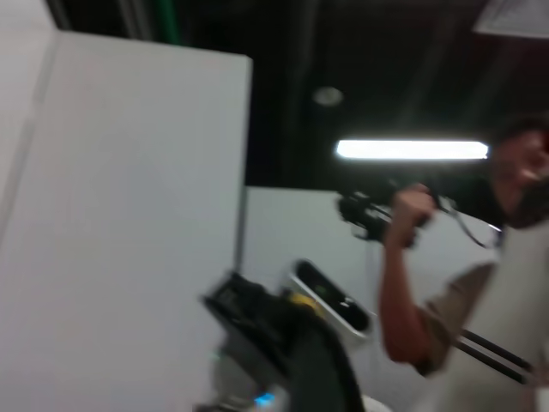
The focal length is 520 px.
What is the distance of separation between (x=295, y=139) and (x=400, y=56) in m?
1.254

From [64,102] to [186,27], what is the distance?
234.8cm

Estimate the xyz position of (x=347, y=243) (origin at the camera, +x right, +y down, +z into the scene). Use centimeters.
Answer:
(23.4, 10.3, 155.1)

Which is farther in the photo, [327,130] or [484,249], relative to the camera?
[327,130]

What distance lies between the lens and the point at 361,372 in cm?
140.1

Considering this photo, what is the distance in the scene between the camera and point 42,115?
95.8cm

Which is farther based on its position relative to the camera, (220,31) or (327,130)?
(327,130)

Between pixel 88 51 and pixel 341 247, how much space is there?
2.859ft

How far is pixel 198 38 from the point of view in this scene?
3455 millimetres

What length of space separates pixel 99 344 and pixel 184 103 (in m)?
0.478

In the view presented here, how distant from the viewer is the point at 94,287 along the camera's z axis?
2.795 feet

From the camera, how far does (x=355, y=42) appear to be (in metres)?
3.666

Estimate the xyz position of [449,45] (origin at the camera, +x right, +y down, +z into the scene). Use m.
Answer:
(1.223, -1.112, 3.584)

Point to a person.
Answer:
(459, 307)

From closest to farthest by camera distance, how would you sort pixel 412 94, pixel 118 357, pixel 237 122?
pixel 118 357 → pixel 237 122 → pixel 412 94

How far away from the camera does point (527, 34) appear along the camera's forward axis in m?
3.358

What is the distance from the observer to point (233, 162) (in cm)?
99.6

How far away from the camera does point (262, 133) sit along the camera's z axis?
4630 mm
